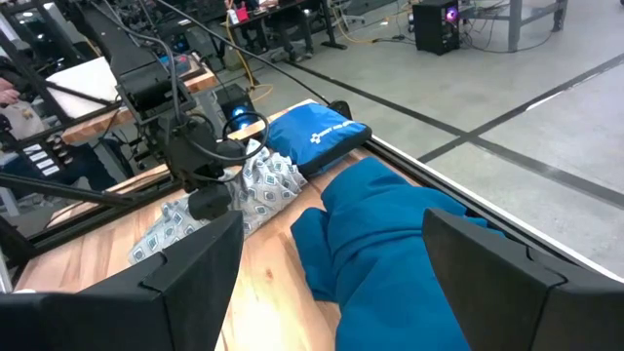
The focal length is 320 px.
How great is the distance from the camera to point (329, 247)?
0.41 m

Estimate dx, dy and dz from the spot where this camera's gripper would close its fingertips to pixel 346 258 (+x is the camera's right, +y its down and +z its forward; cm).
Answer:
(3.1, 7.8, 25.5)

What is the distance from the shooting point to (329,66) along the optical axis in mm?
4115

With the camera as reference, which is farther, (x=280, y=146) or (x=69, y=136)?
(x=69, y=136)

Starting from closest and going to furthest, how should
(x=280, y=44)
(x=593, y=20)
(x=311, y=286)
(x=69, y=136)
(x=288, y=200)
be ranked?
(x=311, y=286) → (x=288, y=200) → (x=69, y=136) → (x=593, y=20) → (x=280, y=44)

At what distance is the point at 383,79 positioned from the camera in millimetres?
3279

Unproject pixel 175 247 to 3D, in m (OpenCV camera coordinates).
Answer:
(-0.033, 0.018, 0.078)

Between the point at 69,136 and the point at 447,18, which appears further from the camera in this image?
the point at 447,18

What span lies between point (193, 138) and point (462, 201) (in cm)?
37.9

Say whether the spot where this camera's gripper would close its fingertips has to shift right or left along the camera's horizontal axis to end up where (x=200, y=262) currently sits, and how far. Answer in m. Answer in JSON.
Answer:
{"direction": "left", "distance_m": 0.036}

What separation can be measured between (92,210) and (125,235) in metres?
0.17

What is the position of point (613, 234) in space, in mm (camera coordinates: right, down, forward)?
(1241, 244, 1287)

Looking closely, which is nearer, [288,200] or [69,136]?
[288,200]

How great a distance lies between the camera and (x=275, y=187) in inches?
20.23

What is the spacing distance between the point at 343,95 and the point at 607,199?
2.28 meters

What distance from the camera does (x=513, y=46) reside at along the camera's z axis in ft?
9.62

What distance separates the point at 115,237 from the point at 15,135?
1.36 m

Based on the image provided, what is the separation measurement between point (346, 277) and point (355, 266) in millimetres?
19

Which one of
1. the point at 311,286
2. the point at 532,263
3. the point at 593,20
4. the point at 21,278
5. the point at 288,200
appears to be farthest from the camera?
the point at 593,20

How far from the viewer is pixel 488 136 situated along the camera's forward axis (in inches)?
79.81

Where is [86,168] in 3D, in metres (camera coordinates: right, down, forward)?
(-1.172, -0.035, 1.641)

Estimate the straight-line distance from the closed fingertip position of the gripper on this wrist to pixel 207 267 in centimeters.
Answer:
4.8

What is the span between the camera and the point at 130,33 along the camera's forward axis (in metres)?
0.45

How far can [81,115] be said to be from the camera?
1586mm

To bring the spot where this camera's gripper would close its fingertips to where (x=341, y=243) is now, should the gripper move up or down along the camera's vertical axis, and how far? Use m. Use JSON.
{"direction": "down", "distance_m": 0.063}

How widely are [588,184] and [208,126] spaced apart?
1847 mm

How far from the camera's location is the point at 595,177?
1540 millimetres
